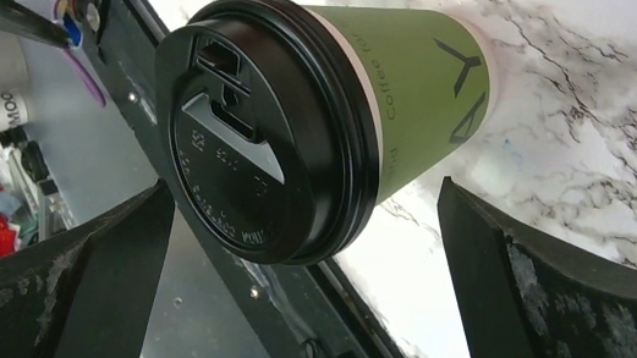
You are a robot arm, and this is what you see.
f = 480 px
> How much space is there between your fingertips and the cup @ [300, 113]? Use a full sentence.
The distance from the fingertips to the cup @ [300, 113] is 3.6 cm.
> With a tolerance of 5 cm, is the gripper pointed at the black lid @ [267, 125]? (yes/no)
Yes
